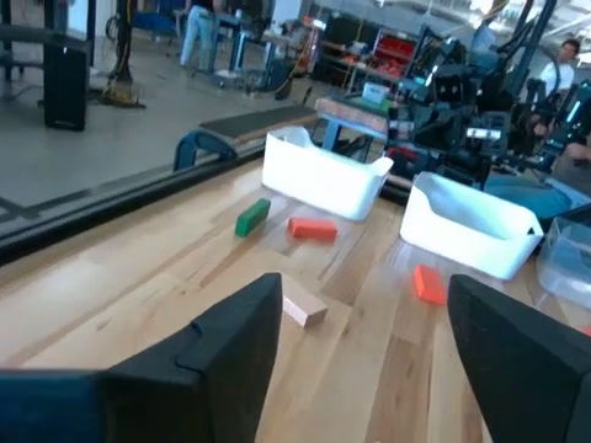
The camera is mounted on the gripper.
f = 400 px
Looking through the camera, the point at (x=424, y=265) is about 19.8 inches away.
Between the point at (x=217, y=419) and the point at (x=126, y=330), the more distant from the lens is the point at (x=126, y=330).
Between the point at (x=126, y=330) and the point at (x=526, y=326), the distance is 12.2 inches.
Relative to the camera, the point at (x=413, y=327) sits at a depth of 16.0 inches.
